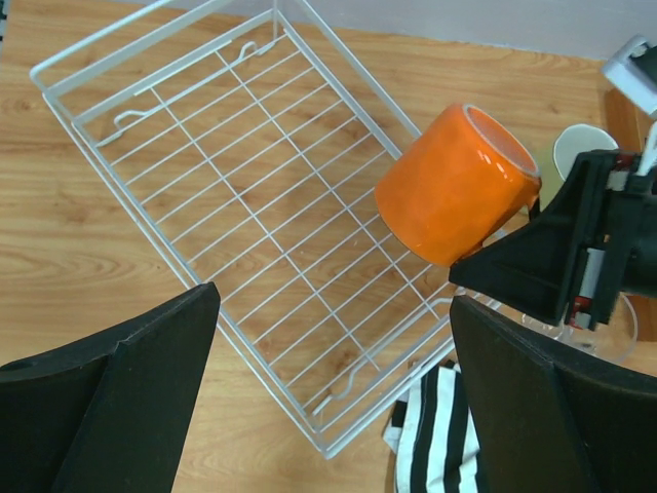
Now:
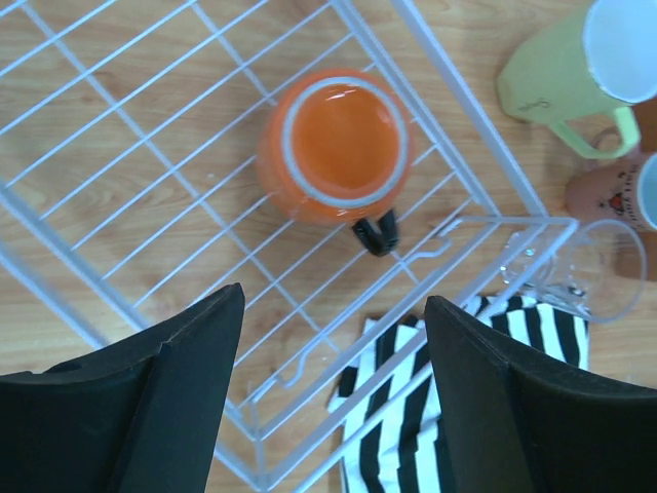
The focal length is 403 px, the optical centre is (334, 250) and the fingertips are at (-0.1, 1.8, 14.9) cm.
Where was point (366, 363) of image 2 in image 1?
[414, 398]
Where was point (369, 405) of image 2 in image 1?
[416, 436]
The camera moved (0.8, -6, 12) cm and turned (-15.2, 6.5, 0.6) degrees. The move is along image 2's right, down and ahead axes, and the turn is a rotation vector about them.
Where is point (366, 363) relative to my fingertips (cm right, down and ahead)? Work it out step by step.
In image 1: (414, 398)
Lens distortion: small
Without the rotation = (414, 398) rotated by (15.2, -6.5, -0.6) degrees = (365, 283)
Disparity in y = 283 − 363 = -80 px
Pixels from centre = 283 − 250 = 33 px
Depth = (focal length × move down − pixels from centre × move ahead) / disparity = (403 × (-6) − 33 × 12) / (-80) = (-2418 − 396) / (-80) = -2814 / (-80) = 35.2 cm
Right of the camera = (x − centre x) × depth / focal length = (366 − 334) × 35.2 / 403 = 2.8 cm
Down from the camera = (y − centre y) × depth / focal length = (363 − 250) × 35.2 / 403 = 9.9 cm
From the fingertips = (right, down, depth) − fingertips = (2.8, 9.9, 35.2) − (-0.1, 1.8, 14.9) = (2.9, 8.1, 20.3) cm
If I closed now, would that point be between the fingertips? no
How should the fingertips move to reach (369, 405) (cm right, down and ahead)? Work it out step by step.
In image 1: (416, 436)
Lens distortion: small
Without the rotation = (416, 436) rotated by (15.2, -6.5, -0.6) degrees = (366, 316)
Disparity in y = 316 − 405 = -89 px
Pixels from centre = 316 − 250 = 66 px
Depth = (focal length × move down − pixels from centre × move ahead) / disparity = (403 × (-6) − 66 × 12) / (-89) = (-2418 − 792) / (-89) = -3210 / (-89) = 36.1 cm
Right of the camera = (x − centre x) × depth / focal length = (369 − 334) × 36.1 / 403 = 3.1 cm
Down from the camera = (y − centre y) × depth / focal length = (405 − 250) × 36.1 / 403 = 13.9 cm
From the fingertips = (right, down, depth) − fingertips = (3.1, 13.9, 36.1) − (-0.1, 1.8, 14.9) = (3.2, 12.1, 21.2) cm
If I closed now, would that point be between the fingertips? no
